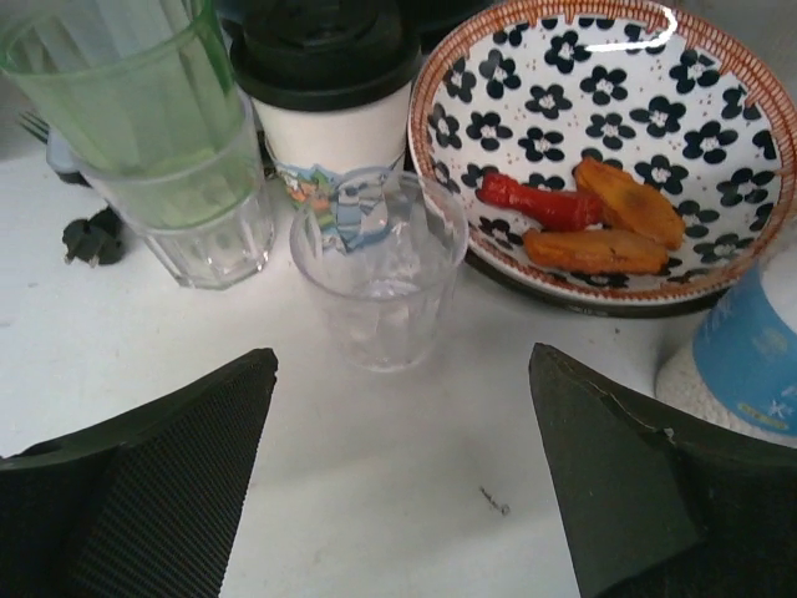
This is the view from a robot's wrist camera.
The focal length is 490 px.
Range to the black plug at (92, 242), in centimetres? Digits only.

27.8

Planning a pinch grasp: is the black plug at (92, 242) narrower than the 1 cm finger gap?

No.

